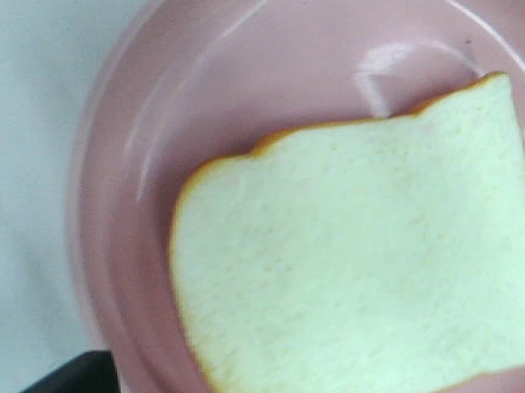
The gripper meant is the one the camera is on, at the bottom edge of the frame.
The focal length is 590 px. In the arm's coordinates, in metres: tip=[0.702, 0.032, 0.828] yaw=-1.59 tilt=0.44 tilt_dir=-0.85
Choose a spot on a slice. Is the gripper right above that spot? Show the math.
Slice: at (360, 265)
Spot straight below the gripper: (266, 317)
Gap right in the image ≈ 0.032 m
Gap up in the image ≈ 0.016 m
Image right, in the arm's axes = (cos(yaw), sin(yaw)) = (cos(-1.59), sin(-1.59)) = (-0.019, -1.000)
Image up, in the arm's axes = (-sin(yaw), cos(yaw)) = (1.000, -0.019)
Move = gap right × image right + gap up × image up = 0.032 × (-0.019, -1.000) + 0.016 × (1.000, -0.019) = (0.015, -0.032) m
New position = tip + move = (0.702, 0.032) + (0.015, -0.032) = (0.717, 0.000) m
Distance to move = √(0.015² + (-0.032)²) = 0.035 m
Lined up (within 0.02 m)? 0.035 ≥ 0.02, so no
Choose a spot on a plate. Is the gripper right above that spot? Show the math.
Plate: at (230, 60)
Spot straight below the gripper: (266, 317)
Gap right in the image ≈ -0.009 m
Gap up in the image ≈ 0.083 m
Image right, in the arm's axes = (cos(yaw), sin(yaw)) = (cos(-1.59), sin(-1.59)) = (-0.019, -1.000)
Image up, in the arm's axes = (-sin(yaw), cos(yaw)) = (1.000, -0.019)
Move = gap right × image right + gap up × image up = -0.009 × (-0.019, -1.000) + 0.083 × (1.000, -0.019) = (0.083, 0.007) m
New position = tip + move = (0.702, 0.032) + (0.083, 0.007) = (0.785, 0.039) m
Distance to move = √(0.083² + 0.007²) = 0.083 m
Lined up (within 0.02 m)? 0.083 ≥ 0.02, so no
